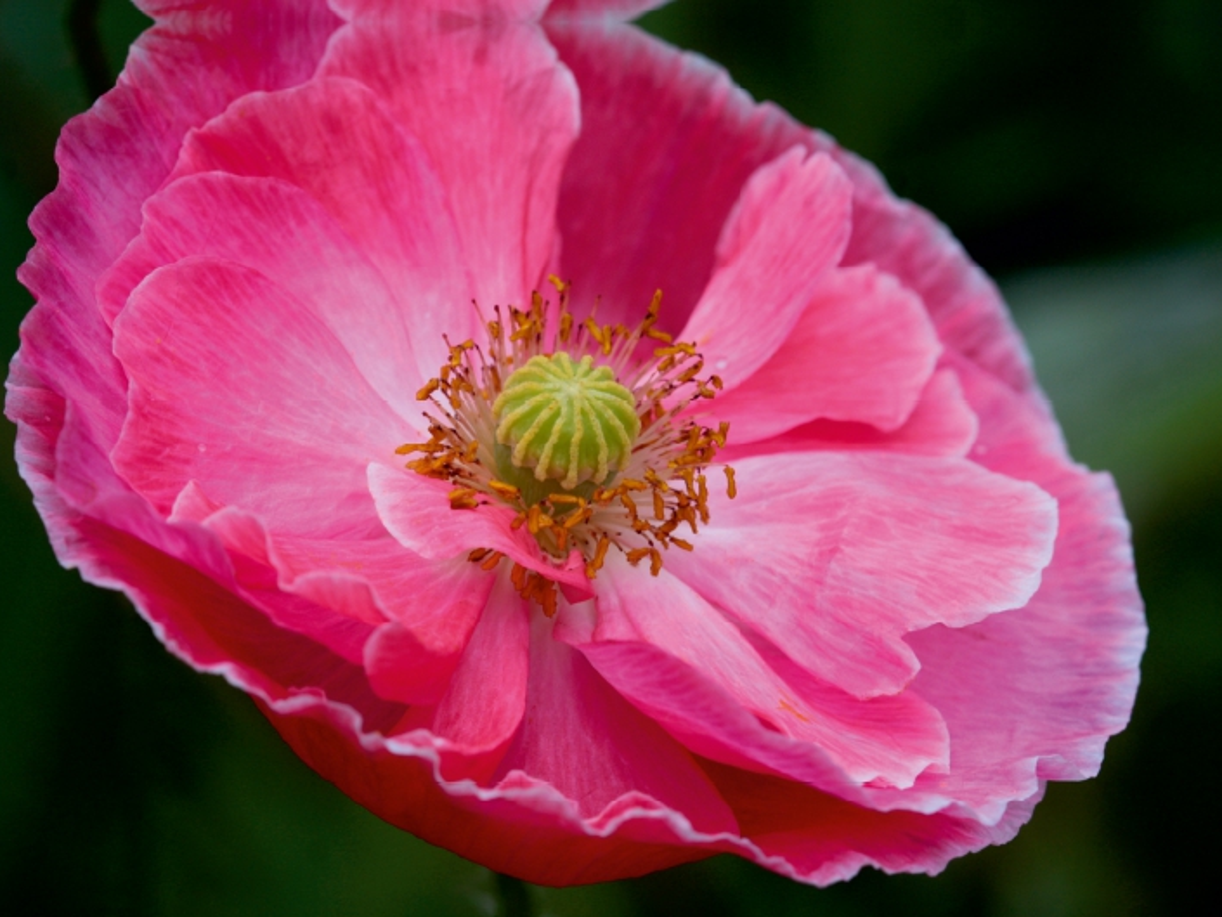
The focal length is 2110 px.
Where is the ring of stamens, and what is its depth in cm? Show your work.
Pixel: (578, 493)
Endpoints: (422, 389), (734, 493)
Size in the image = sqrt((734 - 422)**2 + (493 - 389)**2) = 329 px
Actual size ~ 2.2 cm
Distance = focal length * actual size / size in the image = 2110 * 2.2 / 329 = 14.1 cm
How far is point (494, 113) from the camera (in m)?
0.139
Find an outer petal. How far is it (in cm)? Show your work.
Pixel: (512, 812)
Endpoints: (26, 465), (1004, 839)
Size in the image = sqrt((1004 - 26)**2 + (839 - 465)**2) = 1047 px
Actual size ~ 5.6 cm
Distance = focal length * actual size / size in the image = 2110 * 5.6 / 1047 = 11.3 cm
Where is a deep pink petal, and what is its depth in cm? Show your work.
Pixel: (706, 181)
Endpoints: (585, 129), (1028, 357)
Size in the image = sqrt((1028 - 585)**2 + (357 - 129)**2) = 498 px
Actual size ~ 3.6 cm
Distance = focal length * actual size / size in the image = 2110 * 3.6 / 498 = 15.3 cm
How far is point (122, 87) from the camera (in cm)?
12.6
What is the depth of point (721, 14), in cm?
17.4
